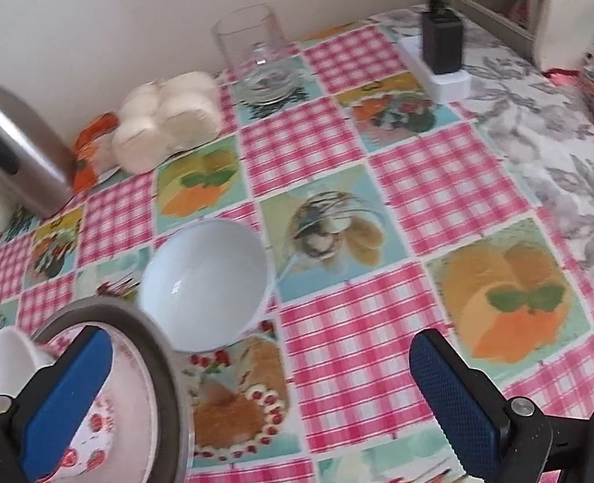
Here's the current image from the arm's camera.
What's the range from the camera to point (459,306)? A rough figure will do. 26 cm, roughly.
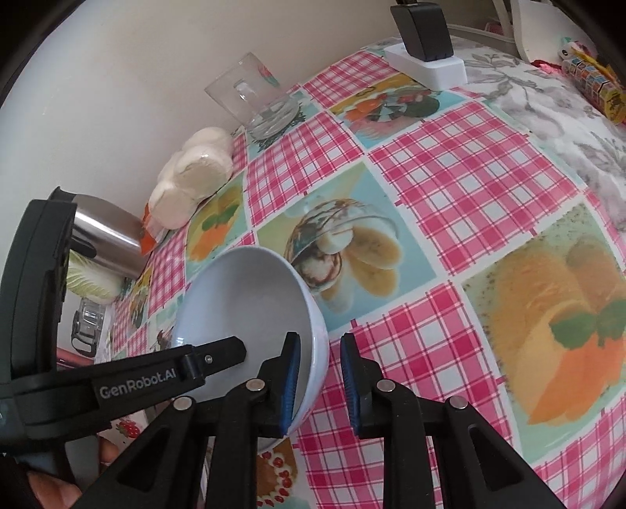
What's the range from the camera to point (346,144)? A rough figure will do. 19 cm, roughly.
